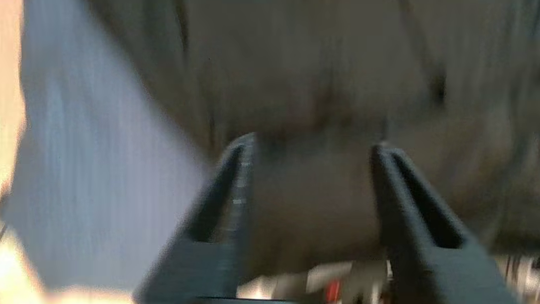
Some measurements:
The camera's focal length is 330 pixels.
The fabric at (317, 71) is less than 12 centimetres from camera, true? Nope
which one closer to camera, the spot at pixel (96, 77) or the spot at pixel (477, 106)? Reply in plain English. The spot at pixel (96, 77) is in front.
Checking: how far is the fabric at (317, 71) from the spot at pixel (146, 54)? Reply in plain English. Estimated: 13.9 centimetres.
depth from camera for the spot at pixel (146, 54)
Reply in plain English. Looks like 25.5 centimetres.
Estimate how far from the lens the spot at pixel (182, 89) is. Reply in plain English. Maybe 26.1 centimetres.
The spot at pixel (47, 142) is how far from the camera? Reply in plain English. Somewhere near 25.3 centimetres.
